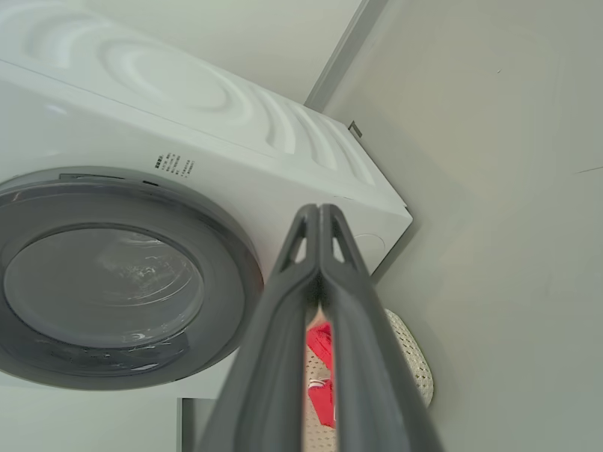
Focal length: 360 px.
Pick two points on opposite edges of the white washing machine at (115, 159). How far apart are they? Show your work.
Physical size ~ 68.9 cm
Edge pixels: (99, 389), (125, 28)
Size in the image = sqrt((125 - 99)**2 + (389 - 28)**2) = 362 px
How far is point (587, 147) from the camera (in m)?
0.453
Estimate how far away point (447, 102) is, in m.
0.728
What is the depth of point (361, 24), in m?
1.016
